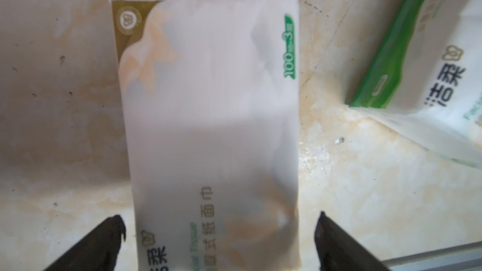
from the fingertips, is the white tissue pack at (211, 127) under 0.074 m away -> yes
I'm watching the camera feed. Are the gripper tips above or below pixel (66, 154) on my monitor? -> below
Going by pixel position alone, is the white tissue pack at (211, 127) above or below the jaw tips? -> above
